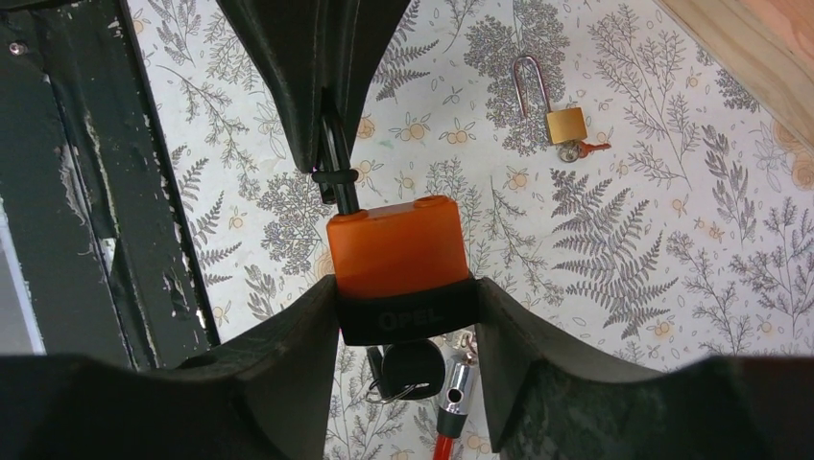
the lock seen at (563, 120) lateral position vs fingertips ... Right: 0.125 meters
the lock seen at (563, 120) depth from viewpoint ... 0.335 meters
